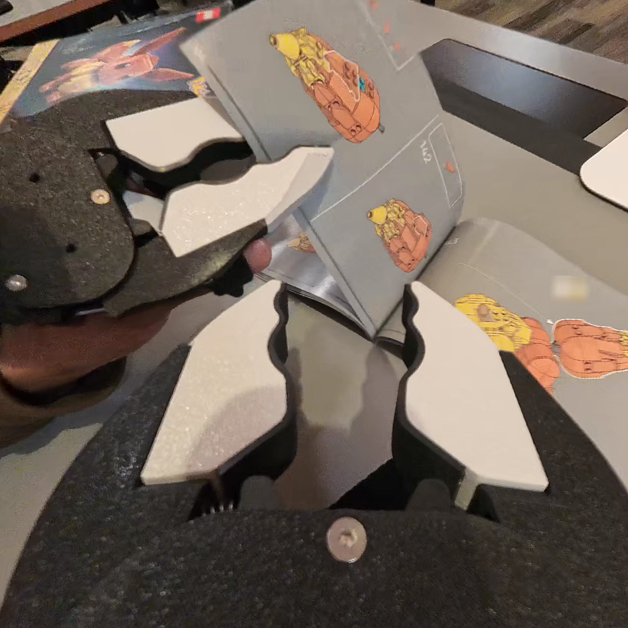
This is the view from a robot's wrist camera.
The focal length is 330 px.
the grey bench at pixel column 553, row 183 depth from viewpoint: 277 mm.
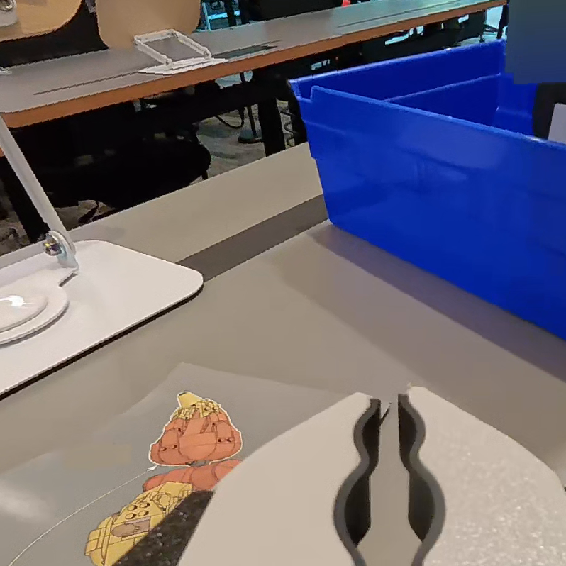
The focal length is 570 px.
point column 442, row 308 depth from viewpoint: 351 mm.
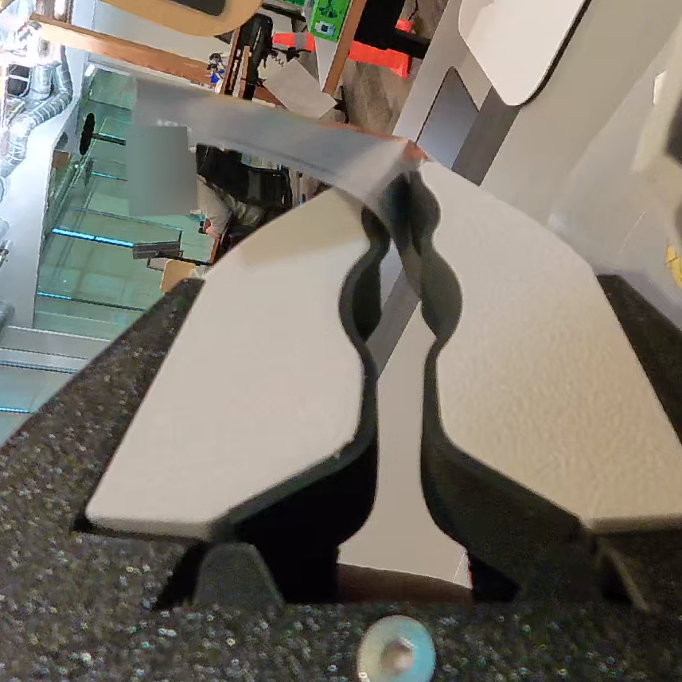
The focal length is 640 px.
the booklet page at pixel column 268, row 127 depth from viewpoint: 107 mm.
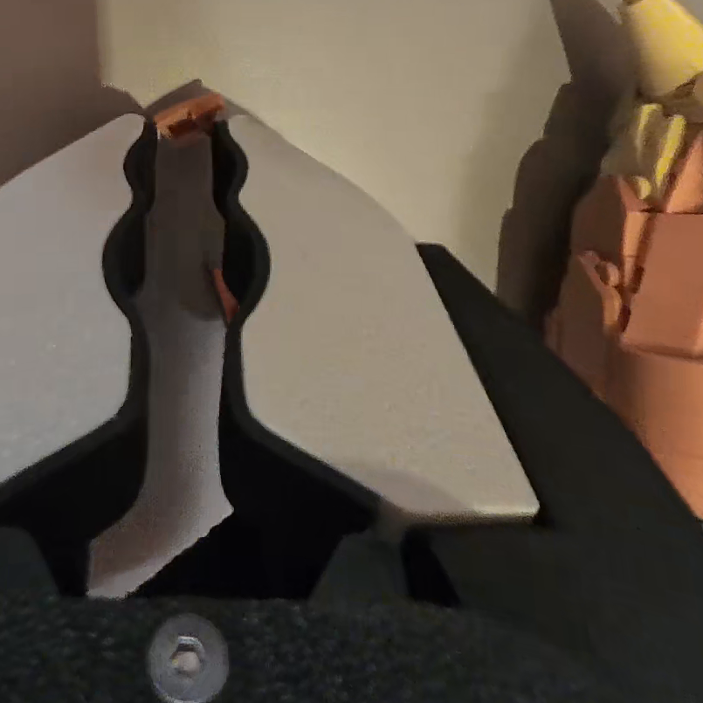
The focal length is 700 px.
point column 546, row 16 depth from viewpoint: 156 mm.
